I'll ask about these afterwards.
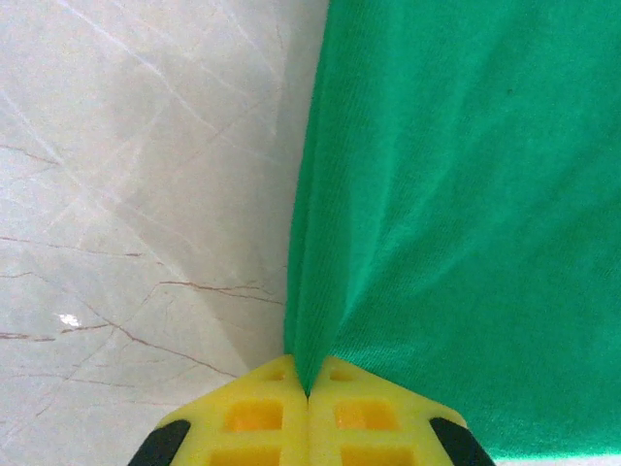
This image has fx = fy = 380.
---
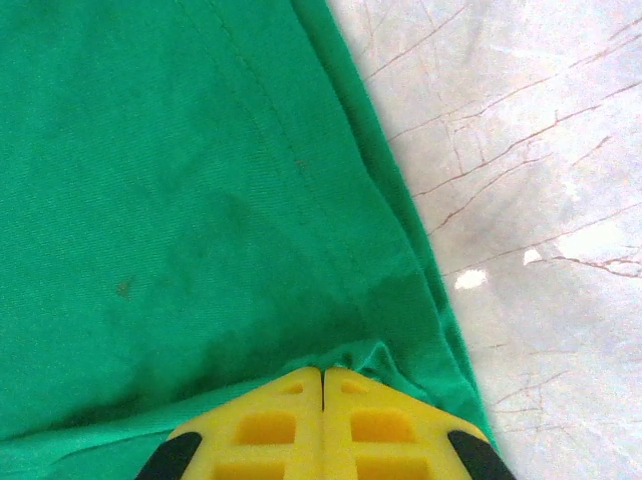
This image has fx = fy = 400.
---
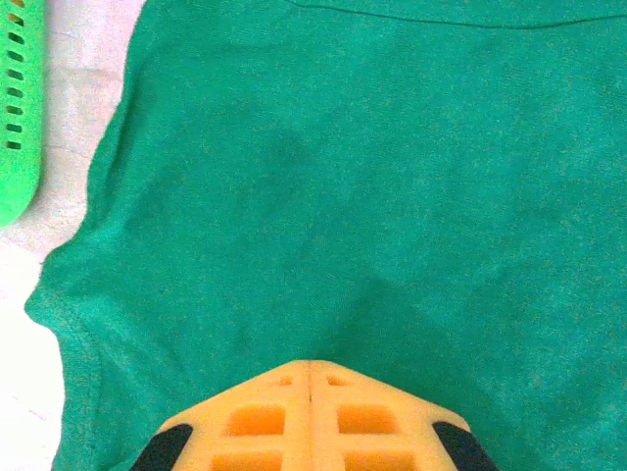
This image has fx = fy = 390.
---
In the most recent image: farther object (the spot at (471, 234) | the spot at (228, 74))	The spot at (228, 74)
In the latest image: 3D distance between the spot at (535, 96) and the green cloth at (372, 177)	2 inches
